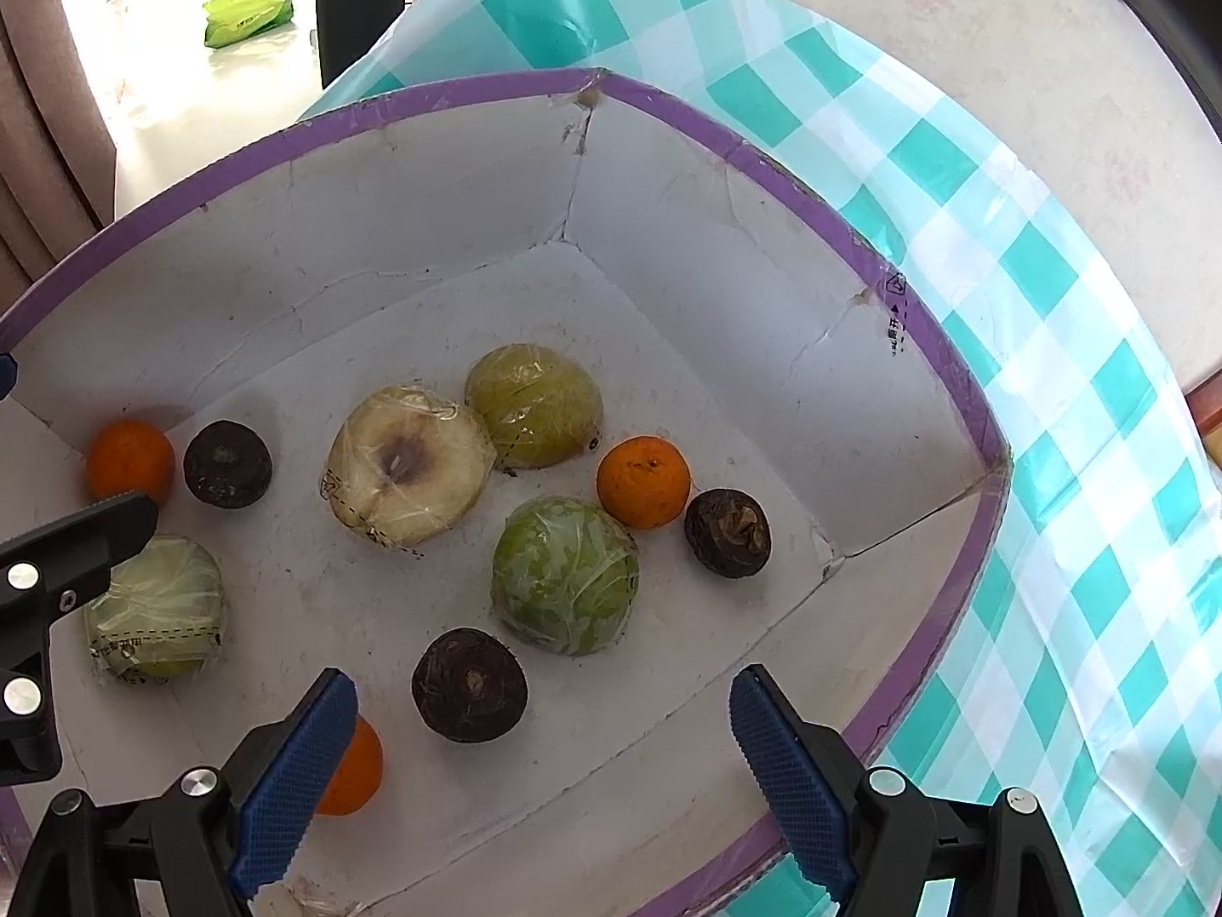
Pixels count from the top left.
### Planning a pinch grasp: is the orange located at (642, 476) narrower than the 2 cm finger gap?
nope

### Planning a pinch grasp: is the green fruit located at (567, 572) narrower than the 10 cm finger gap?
yep

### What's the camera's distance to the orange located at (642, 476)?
19.9 cm

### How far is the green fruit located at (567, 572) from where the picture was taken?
18.1 cm

